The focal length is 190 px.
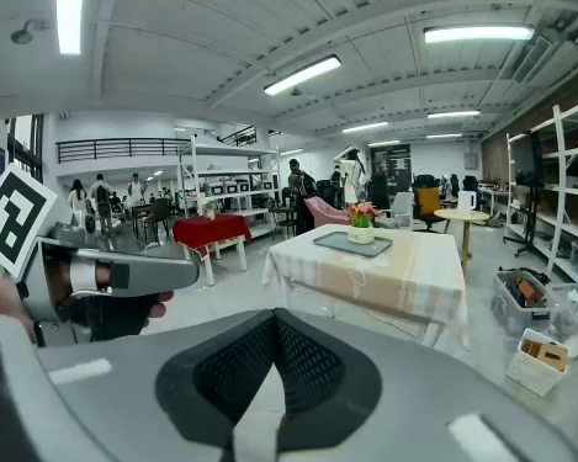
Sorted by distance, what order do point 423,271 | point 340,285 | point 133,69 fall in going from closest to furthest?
point 423,271 → point 340,285 → point 133,69

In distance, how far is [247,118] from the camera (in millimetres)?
3882

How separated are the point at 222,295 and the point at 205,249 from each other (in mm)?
557

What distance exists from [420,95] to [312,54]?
2.90 metres

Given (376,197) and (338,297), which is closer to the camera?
(338,297)

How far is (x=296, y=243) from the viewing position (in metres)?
0.98

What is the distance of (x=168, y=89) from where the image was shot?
230.9 cm

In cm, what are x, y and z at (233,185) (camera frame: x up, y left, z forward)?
(87.6, 106.5, 341.5)

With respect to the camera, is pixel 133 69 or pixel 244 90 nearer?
pixel 133 69

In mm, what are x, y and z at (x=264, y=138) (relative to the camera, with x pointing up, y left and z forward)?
(2326, 604, 4331)

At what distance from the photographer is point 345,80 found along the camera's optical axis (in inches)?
107.90

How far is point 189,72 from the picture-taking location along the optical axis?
2031mm

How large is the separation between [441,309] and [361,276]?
28.1 cm

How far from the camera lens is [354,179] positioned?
2.46 m

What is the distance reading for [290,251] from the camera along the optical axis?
0.86 meters

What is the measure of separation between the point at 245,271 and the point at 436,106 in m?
5.88

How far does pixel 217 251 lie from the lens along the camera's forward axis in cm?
295.7

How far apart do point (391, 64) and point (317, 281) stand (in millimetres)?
3512

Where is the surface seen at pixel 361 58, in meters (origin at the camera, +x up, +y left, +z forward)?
(2.550, -1.136, 2.056)

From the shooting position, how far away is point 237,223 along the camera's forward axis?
227.0cm

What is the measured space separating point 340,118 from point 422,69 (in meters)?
2.85

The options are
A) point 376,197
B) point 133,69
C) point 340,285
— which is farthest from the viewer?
point 376,197
